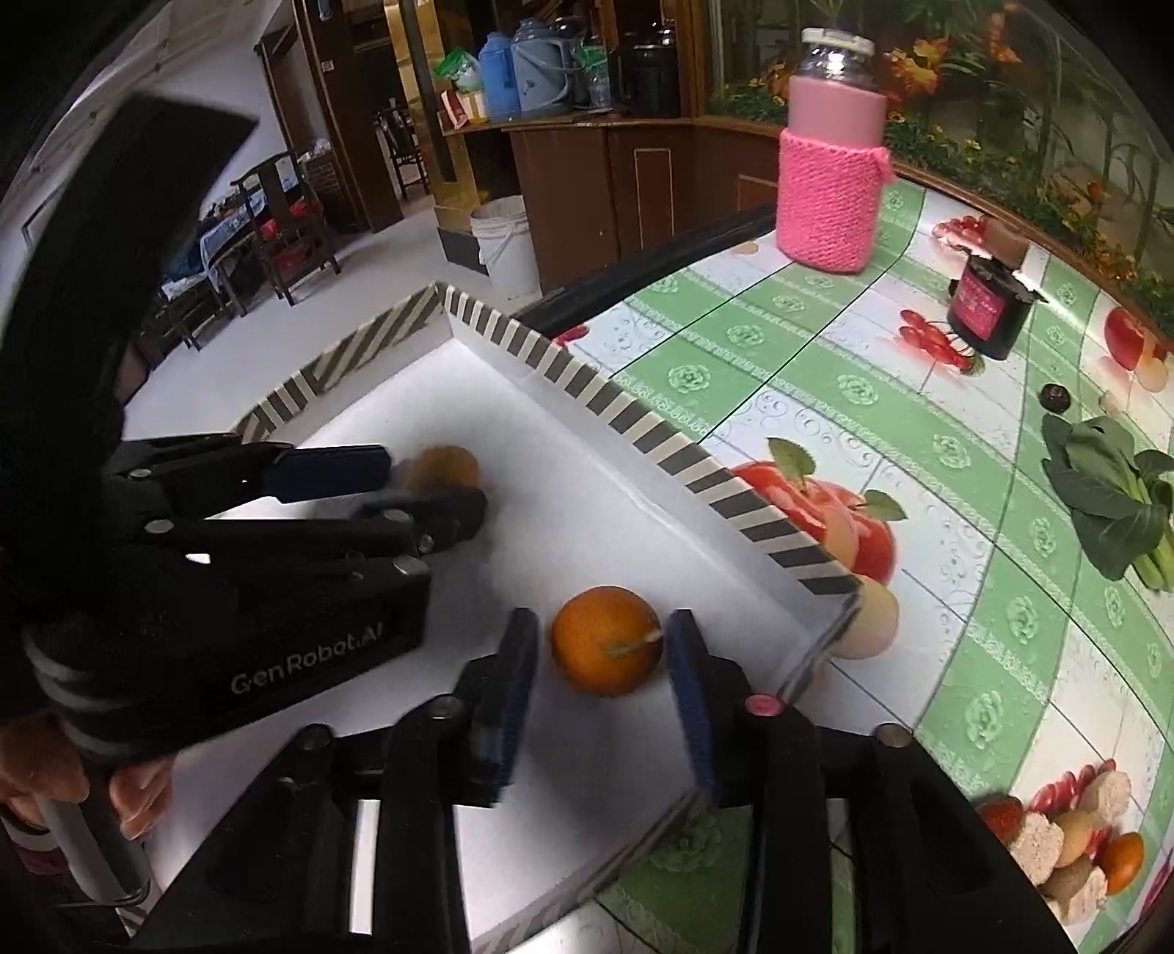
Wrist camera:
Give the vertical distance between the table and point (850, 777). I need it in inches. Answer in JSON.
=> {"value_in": 2.3}
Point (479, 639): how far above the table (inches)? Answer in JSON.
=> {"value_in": 0.0}
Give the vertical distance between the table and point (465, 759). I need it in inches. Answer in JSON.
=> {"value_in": 2.4}
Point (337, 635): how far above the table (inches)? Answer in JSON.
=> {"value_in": 2.9}
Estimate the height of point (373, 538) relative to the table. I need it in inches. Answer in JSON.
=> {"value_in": 2.2}
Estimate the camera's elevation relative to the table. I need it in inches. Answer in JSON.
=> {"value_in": 5.5}
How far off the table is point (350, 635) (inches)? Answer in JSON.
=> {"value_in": 2.8}
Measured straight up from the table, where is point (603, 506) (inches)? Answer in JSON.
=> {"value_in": 0.0}
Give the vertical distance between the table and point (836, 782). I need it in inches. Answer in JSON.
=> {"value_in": 2.3}
